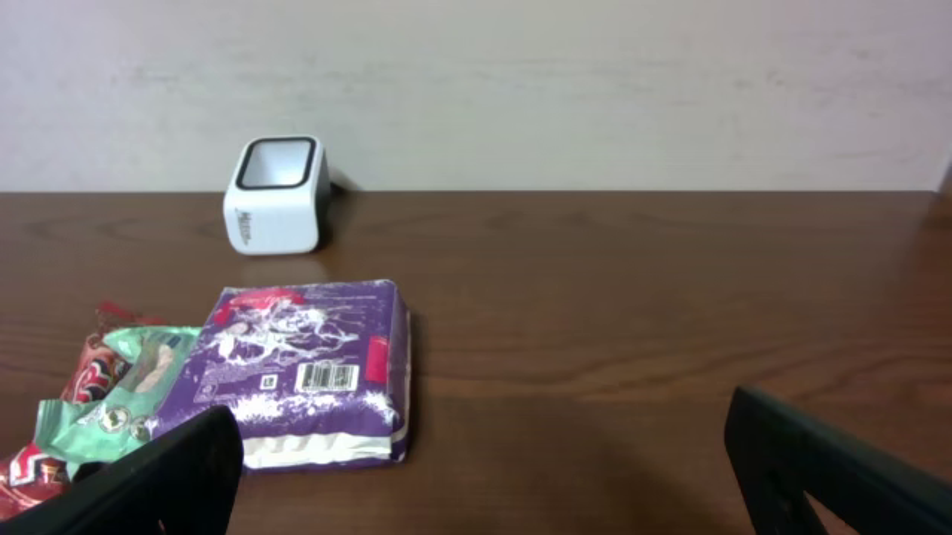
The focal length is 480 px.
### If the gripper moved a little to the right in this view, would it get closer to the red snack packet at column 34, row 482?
no

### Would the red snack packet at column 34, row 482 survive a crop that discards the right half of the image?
yes

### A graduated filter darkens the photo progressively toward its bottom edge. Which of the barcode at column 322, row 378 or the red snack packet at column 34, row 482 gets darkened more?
the red snack packet

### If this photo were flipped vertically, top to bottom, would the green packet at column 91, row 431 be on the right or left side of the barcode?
left

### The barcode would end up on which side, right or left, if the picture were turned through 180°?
right

